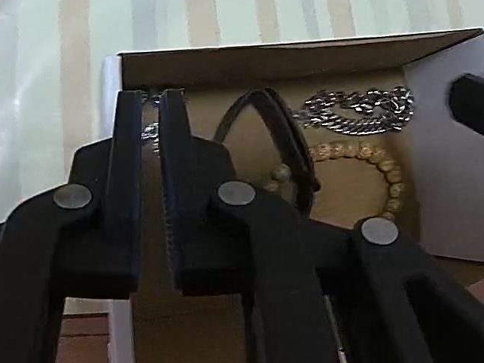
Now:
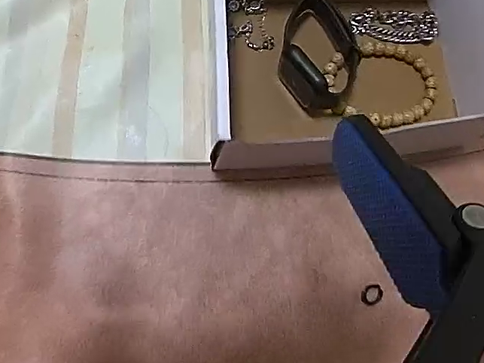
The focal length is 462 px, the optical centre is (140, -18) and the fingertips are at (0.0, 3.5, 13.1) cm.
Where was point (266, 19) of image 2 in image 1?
[191, 110]
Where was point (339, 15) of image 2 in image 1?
[289, 118]
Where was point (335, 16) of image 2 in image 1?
[285, 122]
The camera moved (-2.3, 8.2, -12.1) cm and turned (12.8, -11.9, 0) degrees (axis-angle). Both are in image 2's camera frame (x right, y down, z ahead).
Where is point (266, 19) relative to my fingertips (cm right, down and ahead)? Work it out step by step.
In image 1: (191, 110)
Lens distortion: small
Without the rotation = (191, 110) rotated by (-12.8, 11.9, 0) degrees = (303, 241)
Parallax in y = 241 - 19 = 222 px
Pixels from centre = 241 - (-18) = 259 px
Depth = (focal length · move down - pixels from centre · move ahead) / parallax = (462 · 8.2 - 259 · (-12.1)) / 222 = (3788.4 - (-3133.9)) / 222 = 6922.3 / 222 = 31.2 cm
Right of the camera ≈ 8.8 cm
Down from the camera ≈ 2.5 cm
From the fingertips = (right, down, depth) - fingertips = (8.8, 2.5, 31.2) - (0.0, 3.5, 13.1) = (8.8, -1.0, 18.1) cm
Would closing now pinch that exact spot? no
